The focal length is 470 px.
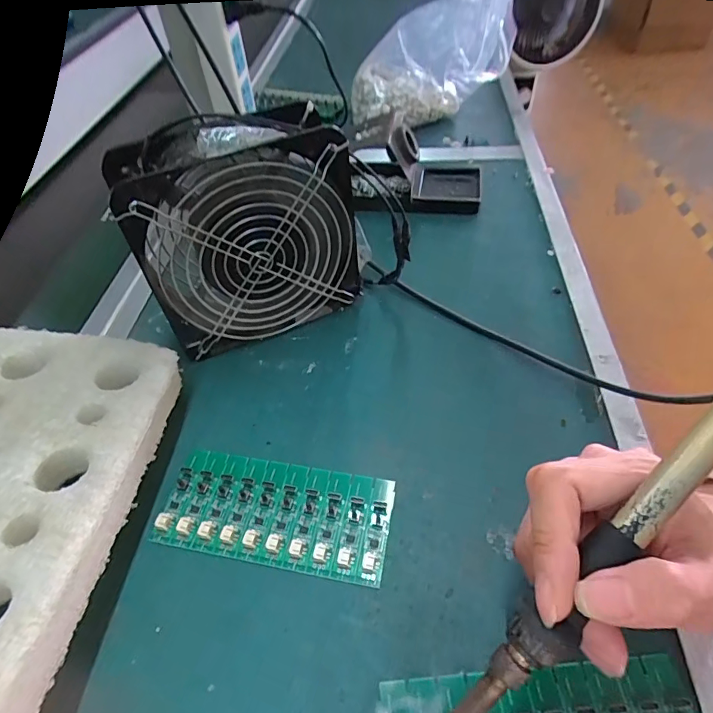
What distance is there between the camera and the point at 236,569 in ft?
0.874

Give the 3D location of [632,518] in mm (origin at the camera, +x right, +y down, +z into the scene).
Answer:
(95, 56, 164)

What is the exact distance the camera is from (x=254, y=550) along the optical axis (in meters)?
0.271

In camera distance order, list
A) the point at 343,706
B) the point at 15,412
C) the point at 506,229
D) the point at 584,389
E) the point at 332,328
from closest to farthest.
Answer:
the point at 343,706, the point at 15,412, the point at 584,389, the point at 332,328, the point at 506,229

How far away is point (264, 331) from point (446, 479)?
18.3 centimetres

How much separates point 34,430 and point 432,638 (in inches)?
9.50

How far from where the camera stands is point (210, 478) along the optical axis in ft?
0.991

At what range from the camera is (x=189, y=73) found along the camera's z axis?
0.497 metres

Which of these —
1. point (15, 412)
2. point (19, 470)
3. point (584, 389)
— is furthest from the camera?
point (584, 389)

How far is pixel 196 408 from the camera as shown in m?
0.340

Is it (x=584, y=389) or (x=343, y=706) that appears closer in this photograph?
(x=343, y=706)

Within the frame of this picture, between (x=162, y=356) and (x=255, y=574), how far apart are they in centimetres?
15.0

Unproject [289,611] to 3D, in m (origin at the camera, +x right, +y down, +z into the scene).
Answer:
(-0.036, 0.135, 0.251)

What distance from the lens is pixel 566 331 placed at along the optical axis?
380mm

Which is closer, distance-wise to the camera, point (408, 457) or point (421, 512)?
point (421, 512)

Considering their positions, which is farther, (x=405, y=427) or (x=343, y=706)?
(x=405, y=427)

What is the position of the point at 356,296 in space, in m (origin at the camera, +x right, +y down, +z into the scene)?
(0.000, -0.050, 0.398)

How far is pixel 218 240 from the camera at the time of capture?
1.002 ft

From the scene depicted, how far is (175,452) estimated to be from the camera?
0.316 m

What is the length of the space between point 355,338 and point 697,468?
0.826 feet

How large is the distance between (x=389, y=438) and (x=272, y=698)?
0.508 ft

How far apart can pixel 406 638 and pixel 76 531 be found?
0.555 ft

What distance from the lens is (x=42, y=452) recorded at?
0.845 feet
